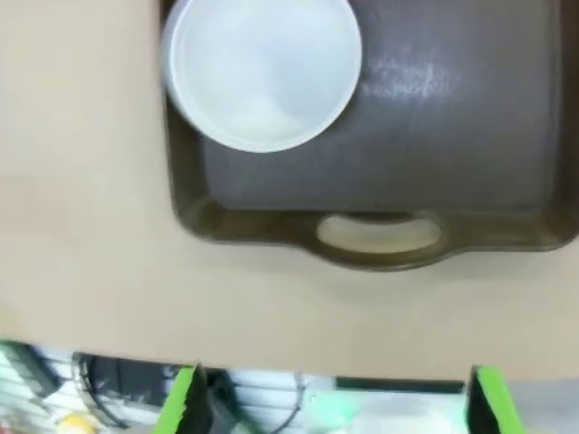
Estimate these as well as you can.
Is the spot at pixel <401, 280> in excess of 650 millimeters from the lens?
no
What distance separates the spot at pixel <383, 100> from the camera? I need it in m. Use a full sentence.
The range from the camera to the spot at pixel <383, 100> is 0.309 meters.
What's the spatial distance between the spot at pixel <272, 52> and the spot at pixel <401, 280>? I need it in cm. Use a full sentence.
Measured in 3D, the distance from the spot at pixel <272, 52> to the spot at pixel <401, 280> is 18.7 centimeters.
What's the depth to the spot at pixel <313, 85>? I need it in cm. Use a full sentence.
Seen from the camera, the spot at pixel <313, 85> lies at a depth of 31.0 centimeters.
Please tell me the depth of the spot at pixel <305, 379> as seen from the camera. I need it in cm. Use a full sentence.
In camera coordinates, the spot at pixel <305, 379> has a depth of 55.1 centimeters.
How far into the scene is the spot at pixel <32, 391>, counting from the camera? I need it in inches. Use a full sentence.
The camera is separated from the spot at pixel <32, 391> by 25.3 inches.
